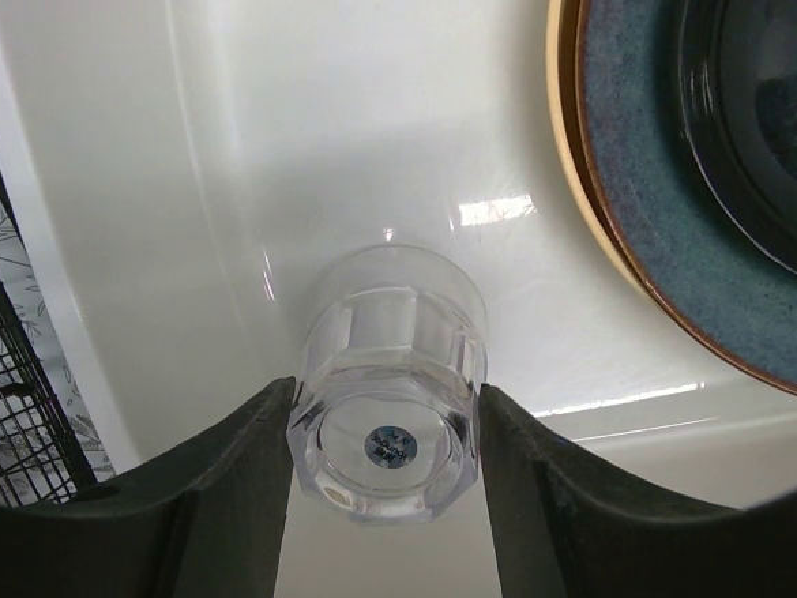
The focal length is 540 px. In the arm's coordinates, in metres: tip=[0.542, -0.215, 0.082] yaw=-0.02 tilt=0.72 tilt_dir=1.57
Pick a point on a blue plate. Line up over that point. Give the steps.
Blue plate: at (773, 323)
Going straight down, the gripper lands at: (389, 396)
Error right in the picture ≈ 0.117 m
Error up in the picture ≈ 0.018 m
Picture right, in the arm's axes = (cos(yaw), sin(yaw)) = (cos(-0.02), sin(-0.02)) = (1.000, -0.020)
Picture up, in the arm's axes = (-sin(yaw), cos(yaw)) = (0.020, 1.000)
Move = error right * picture right + error up * picture up = 0.117 * (1.000, -0.020) + 0.018 * (0.020, 1.000) = (0.117, 0.016) m
New position = tip + move = (0.542, -0.215) + (0.117, 0.016) = (0.659, -0.199) m
Distance to move = sqrt(0.117^2 + 0.016^2) = 0.118 m
Lined up before moving (within 0.02 m)? 0.118 >= 0.02, so no
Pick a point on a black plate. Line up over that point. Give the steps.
Black plate: at (756, 60)
Going straight down, the gripper lands at: (389, 396)
Error right in the picture ≈ 0.104 m
Error up in the picture ≈ 0.094 m
Picture right, in the arm's axes = (cos(yaw), sin(yaw)) = (cos(-0.02), sin(-0.02)) = (1.000, -0.020)
Picture up, in the arm's axes = (-sin(yaw), cos(yaw)) = (0.020, 1.000)
Move = error right * picture right + error up * picture up = 0.104 * (1.000, -0.020) + 0.094 * (0.020, 1.000) = (0.106, 0.092) m
New position = tip + move = (0.542, -0.215) + (0.106, 0.092) = (0.648, -0.123) m
Distance to move = sqrt(0.106^2 + 0.092^2) = 0.140 m
Lined up before moving (within 0.02 m)? 0.140 >= 0.02, so no
